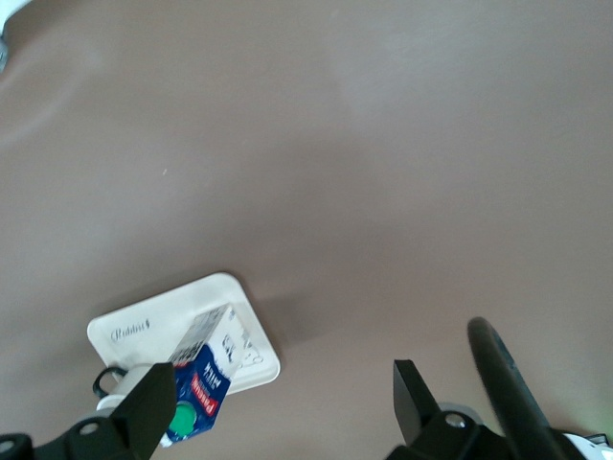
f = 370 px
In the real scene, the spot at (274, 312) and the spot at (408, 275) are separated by 22.6 cm, point to point.
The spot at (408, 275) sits 57.4 cm from the camera.
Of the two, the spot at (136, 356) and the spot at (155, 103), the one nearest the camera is the spot at (155, 103).
